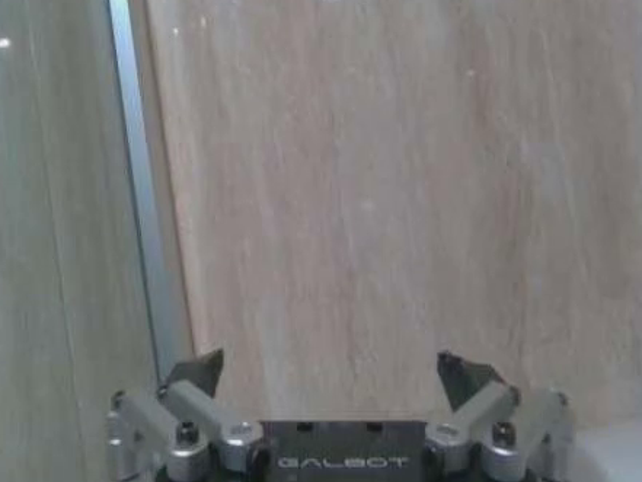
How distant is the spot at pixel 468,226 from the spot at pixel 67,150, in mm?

roughly 449 mm

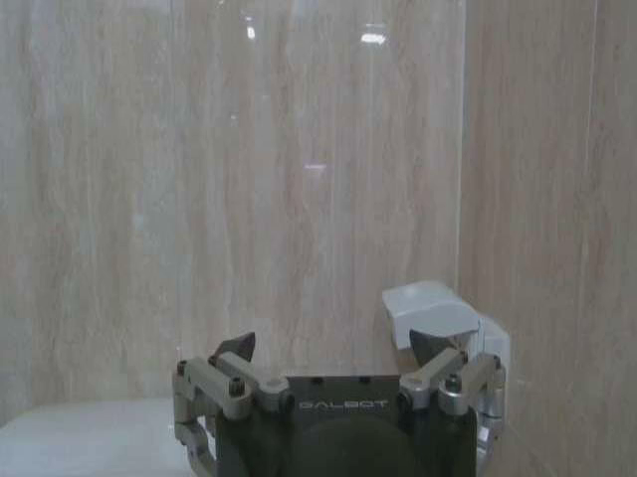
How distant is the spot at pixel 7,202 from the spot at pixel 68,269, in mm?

roughly 113 mm

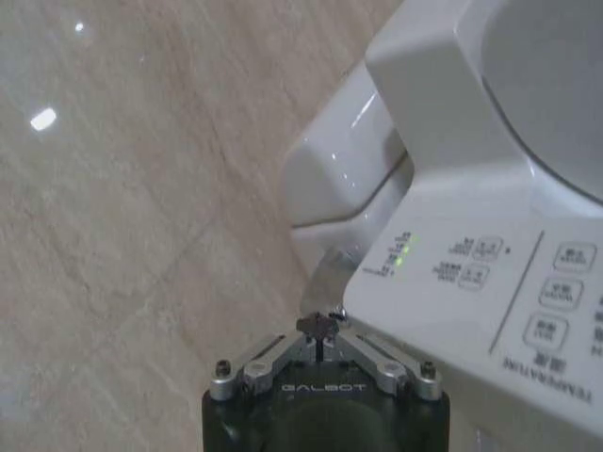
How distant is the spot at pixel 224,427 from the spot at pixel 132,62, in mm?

roughly 345 mm

